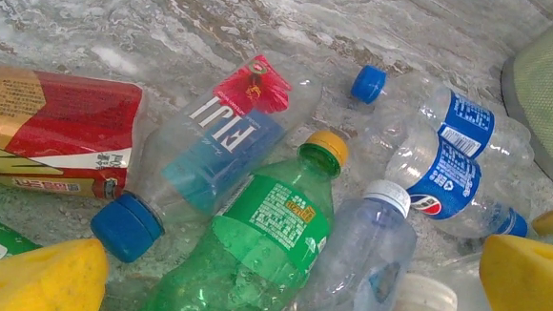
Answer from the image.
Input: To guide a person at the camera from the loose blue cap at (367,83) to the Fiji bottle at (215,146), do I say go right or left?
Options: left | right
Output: left
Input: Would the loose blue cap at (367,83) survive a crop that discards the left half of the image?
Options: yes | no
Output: yes
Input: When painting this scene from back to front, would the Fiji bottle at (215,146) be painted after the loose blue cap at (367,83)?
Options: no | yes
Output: yes
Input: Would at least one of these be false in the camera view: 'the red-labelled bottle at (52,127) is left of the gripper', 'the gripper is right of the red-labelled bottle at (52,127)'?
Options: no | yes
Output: no
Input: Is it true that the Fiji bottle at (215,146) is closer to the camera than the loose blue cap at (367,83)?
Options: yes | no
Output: yes
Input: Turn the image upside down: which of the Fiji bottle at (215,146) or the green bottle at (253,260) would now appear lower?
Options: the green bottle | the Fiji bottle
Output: the Fiji bottle
